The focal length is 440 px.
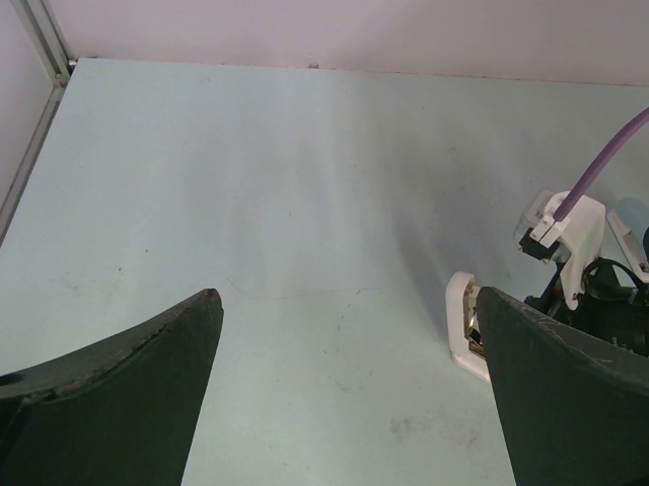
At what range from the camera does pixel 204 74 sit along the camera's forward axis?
65.4 centimetres

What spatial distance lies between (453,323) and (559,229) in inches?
5.56

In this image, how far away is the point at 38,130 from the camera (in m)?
0.620

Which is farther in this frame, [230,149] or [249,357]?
[230,149]

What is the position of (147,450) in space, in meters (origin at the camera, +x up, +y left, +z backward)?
(-0.045, 0.038, -0.097)

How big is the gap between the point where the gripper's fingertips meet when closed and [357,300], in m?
0.317

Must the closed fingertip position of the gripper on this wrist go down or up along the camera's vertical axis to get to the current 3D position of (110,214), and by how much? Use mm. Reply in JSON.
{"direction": "up", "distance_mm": 50}

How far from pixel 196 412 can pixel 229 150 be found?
482mm

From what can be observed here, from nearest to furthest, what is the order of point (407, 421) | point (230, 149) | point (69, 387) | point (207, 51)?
point (69, 387) → point (407, 421) → point (230, 149) → point (207, 51)

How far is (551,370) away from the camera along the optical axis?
0.090m

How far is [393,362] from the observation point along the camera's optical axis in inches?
16.73

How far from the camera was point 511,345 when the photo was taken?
0.368 ft

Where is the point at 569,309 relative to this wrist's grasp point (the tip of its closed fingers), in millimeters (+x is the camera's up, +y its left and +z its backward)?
(-30, -167, -149)

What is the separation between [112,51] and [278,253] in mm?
427

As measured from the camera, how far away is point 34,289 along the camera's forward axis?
1.462ft

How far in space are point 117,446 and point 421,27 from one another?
69.5 centimetres

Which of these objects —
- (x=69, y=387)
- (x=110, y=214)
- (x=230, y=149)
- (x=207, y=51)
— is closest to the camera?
(x=69, y=387)

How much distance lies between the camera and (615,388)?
6.7 cm

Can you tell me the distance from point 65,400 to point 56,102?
70.9cm

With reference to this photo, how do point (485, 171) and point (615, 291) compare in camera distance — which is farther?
point (485, 171)

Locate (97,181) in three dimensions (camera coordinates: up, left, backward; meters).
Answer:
(0.072, 0.263, -0.527)

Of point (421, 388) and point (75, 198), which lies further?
point (75, 198)

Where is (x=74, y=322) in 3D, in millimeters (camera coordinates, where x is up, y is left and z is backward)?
(-76, 236, -429)

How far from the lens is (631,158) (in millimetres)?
624

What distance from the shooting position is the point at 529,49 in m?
0.682

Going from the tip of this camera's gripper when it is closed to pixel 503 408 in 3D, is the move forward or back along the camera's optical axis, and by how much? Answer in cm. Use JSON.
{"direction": "back", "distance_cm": 3.0}

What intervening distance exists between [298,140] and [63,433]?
546 millimetres
